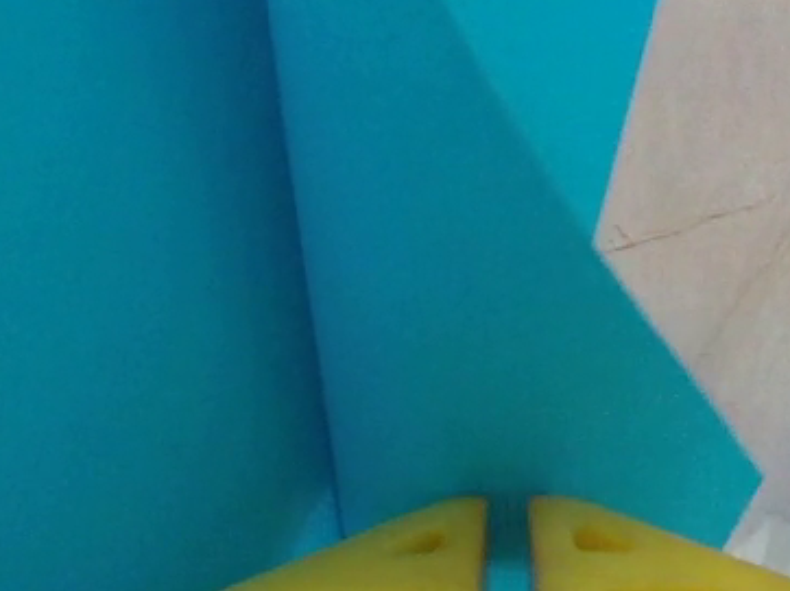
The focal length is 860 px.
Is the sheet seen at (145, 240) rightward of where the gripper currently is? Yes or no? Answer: No
